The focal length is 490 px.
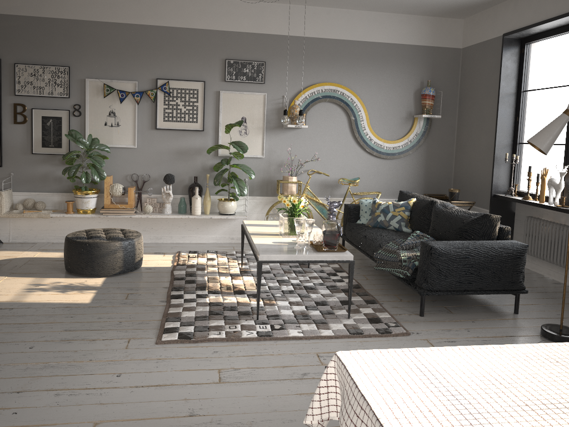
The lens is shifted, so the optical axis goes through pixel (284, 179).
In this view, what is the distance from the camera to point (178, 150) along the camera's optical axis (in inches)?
238

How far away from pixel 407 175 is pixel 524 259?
2.74 meters

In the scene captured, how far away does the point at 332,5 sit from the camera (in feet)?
20.0

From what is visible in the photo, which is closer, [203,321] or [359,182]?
[203,321]

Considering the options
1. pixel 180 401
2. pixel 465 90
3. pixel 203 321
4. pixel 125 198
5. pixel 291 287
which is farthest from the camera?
pixel 465 90

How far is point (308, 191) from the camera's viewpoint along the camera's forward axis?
20.2 ft

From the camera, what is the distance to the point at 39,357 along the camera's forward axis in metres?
2.92

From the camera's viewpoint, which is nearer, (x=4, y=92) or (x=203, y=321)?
(x=203, y=321)

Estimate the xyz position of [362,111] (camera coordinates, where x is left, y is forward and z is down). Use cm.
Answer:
(-101, 634, -88)

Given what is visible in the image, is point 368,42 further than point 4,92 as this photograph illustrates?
Yes

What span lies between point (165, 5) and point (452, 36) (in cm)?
370

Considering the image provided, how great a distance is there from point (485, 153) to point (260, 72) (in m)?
2.91

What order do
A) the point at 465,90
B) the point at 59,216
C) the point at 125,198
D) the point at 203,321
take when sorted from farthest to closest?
the point at 465,90
the point at 125,198
the point at 59,216
the point at 203,321

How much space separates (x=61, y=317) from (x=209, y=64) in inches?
137

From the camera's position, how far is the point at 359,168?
21.1ft

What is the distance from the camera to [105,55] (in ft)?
19.0

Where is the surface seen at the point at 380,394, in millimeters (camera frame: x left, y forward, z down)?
(-222, 1131, 494)

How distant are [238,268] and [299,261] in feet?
4.97

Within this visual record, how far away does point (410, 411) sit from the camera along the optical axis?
1066 mm

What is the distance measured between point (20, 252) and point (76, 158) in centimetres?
117

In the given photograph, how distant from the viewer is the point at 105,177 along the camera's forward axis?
18.5ft

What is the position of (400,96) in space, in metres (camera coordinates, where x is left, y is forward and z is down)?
(-1.52, 6.44, -1.09)

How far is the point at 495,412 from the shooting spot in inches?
42.3
